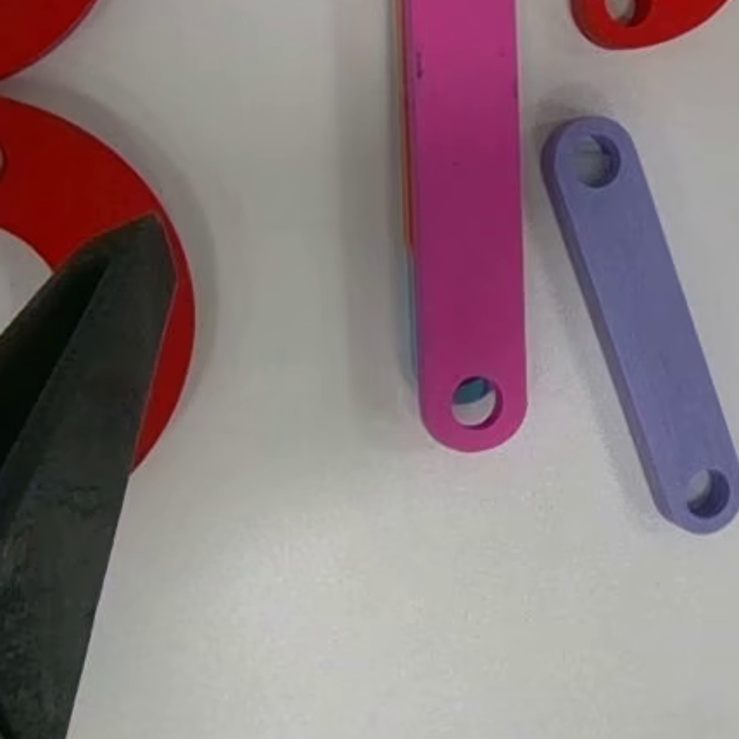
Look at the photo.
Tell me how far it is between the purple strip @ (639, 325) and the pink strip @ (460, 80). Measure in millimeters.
59mm.
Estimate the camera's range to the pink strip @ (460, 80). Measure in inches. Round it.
8in.
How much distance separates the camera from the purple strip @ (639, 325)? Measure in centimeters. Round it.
22cm.
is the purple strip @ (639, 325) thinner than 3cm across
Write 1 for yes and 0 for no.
1
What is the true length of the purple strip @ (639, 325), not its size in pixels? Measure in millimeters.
88mm.
